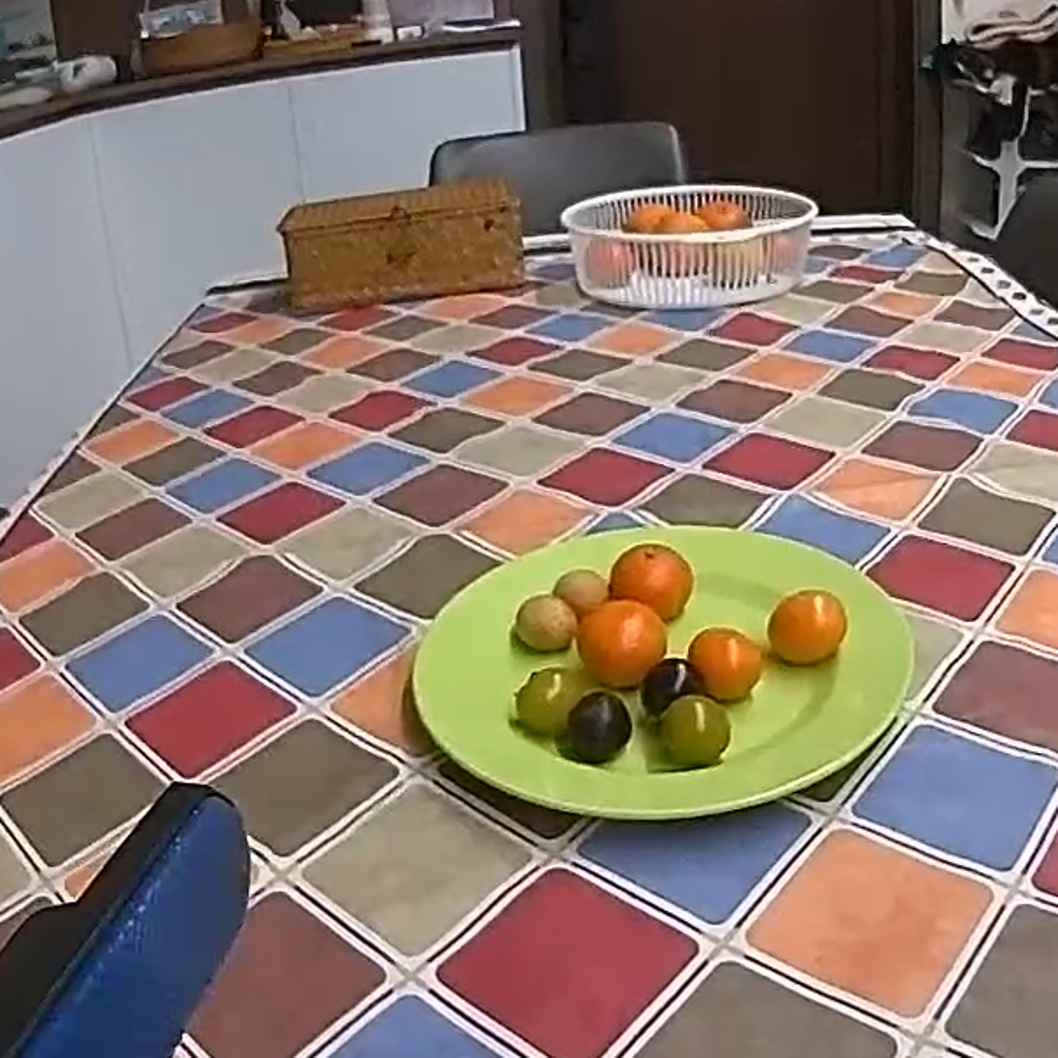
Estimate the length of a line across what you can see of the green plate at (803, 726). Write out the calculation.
Actual size ~ 22.0 cm
Opposite edges: (414, 672), (909, 672)
Size in pixels = 909 - 414 = 495 px
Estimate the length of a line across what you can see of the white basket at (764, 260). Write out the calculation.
Actual size ~ 23.3 cm
Opposite edges: (571, 247), (808, 247)
Size in pixels = 808 - 571 = 237 px
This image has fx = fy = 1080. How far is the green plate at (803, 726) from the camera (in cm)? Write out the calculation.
Depth = focal length * actual size / size in pixels = 1080 * 22.0 / 495 = 48.0 cm
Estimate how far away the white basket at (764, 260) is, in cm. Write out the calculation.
Depth = focal length * actual size / size in pixels = 1080 * 23.3 / 237 = 106.2 cm
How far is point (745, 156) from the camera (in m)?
2.63
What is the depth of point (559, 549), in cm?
56.7
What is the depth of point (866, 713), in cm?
43.5
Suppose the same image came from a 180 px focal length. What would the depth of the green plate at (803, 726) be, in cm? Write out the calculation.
Depth = focal length * actual size / size in pixels = 180 * 22.0 / 495 = 8.0 cm
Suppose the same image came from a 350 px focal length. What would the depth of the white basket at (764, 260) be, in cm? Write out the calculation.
Depth = focal length * actual size / size in pixels = 350 * 23.3 / 237 = 34.4 cm
